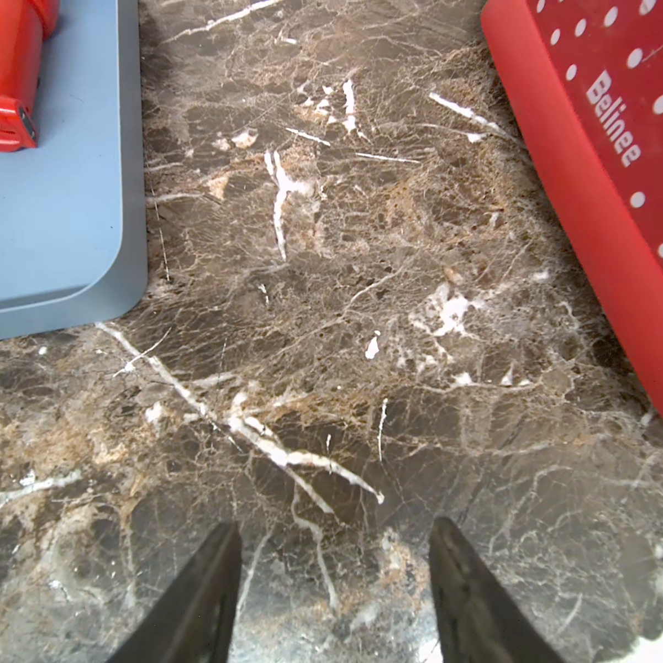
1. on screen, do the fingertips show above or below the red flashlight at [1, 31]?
below
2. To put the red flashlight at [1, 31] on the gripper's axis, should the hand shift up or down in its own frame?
up
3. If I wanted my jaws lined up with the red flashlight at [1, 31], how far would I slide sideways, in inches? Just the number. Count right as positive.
-7.4
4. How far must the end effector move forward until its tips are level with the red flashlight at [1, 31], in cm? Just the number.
19.2
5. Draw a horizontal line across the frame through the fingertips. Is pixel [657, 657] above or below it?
below
